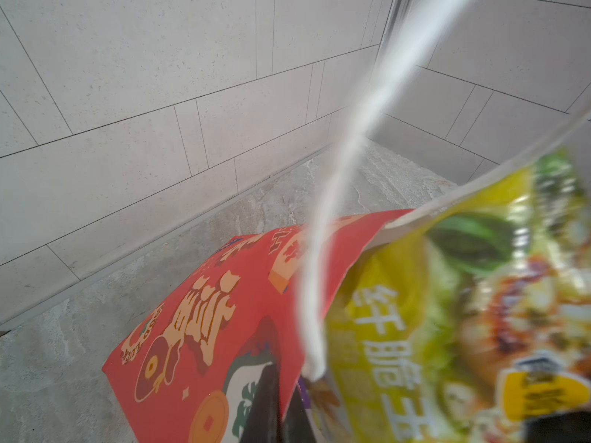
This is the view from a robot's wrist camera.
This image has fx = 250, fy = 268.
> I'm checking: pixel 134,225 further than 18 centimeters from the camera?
yes
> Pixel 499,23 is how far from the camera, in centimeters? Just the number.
56.0
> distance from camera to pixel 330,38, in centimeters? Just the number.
53.4
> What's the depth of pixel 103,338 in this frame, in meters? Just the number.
0.314
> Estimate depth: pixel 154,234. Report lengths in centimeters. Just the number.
45.2
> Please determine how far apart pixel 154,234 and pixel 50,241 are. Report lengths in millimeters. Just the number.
148
